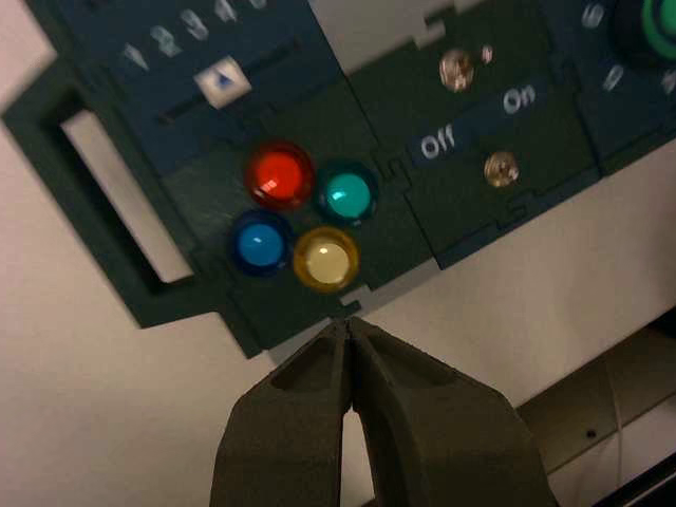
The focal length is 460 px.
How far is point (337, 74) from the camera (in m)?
0.213
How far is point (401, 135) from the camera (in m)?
0.222
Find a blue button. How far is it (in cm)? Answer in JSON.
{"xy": [260, 243], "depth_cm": 21.5}
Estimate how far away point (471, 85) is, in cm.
22.2
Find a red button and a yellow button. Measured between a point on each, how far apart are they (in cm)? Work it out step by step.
Red button: at (279, 175), depth ≈ 21.0 cm
Yellow button: at (325, 261), depth ≈ 22.1 cm
Offset in the image plane ≈ 4.5 cm
Depth offset = 22.1 - 21.0 = 1.1 cm
Straight-line distance = √(offset in the image plane² + depth offset²) = √(4.5² + 1.1²) = 4.6 cm
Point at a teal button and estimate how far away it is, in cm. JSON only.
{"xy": [346, 194], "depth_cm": 21.5}
